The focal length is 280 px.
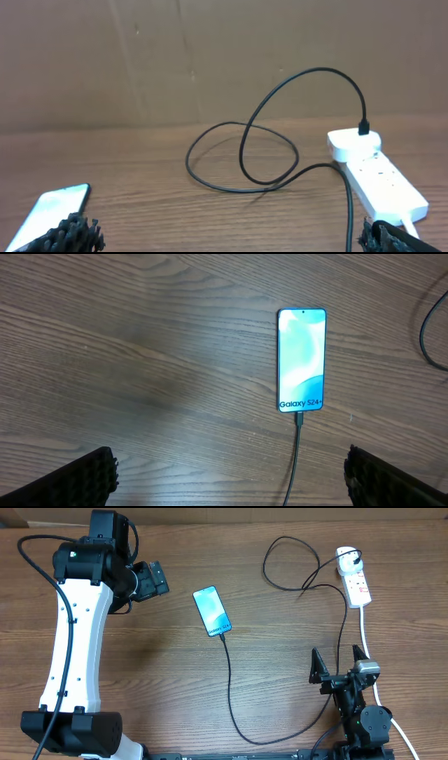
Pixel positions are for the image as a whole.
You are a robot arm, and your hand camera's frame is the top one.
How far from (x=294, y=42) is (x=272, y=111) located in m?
0.153

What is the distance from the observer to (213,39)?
57.4cm

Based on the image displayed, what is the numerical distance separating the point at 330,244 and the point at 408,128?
34.5 centimetres

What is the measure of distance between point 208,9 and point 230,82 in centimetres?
15.5

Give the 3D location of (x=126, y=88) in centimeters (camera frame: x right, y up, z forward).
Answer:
(-22.5, 8.6, 65.3)

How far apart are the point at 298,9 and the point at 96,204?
0.490 metres

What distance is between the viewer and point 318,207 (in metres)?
0.352

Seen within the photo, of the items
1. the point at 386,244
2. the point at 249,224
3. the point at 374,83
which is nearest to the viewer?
the point at 386,244

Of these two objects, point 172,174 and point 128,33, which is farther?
point 128,33

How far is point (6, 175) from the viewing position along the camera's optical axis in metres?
0.539

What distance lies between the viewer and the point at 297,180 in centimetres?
40.8

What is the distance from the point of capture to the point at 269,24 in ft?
1.796

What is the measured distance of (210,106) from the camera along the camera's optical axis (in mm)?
640

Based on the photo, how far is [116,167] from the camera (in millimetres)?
514

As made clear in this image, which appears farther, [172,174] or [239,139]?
[239,139]

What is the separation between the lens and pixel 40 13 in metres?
0.613

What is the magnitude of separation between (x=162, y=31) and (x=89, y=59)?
7.41 inches

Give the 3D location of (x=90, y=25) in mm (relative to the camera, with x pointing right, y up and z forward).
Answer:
(-284, 213, 604)

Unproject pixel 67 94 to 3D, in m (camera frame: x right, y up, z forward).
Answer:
(-0.379, 0.075, 0.687)

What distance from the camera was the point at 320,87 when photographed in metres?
0.585

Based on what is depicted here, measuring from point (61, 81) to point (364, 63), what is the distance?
682mm

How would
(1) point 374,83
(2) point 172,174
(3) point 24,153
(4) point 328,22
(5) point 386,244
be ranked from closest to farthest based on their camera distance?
1. (5) point 386,244
2. (2) point 172,174
3. (4) point 328,22
4. (1) point 374,83
5. (3) point 24,153
